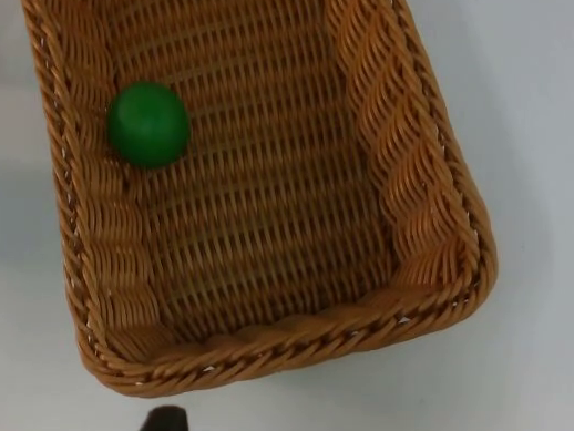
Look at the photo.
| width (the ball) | 43 mm. |
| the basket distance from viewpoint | 330 mm. |
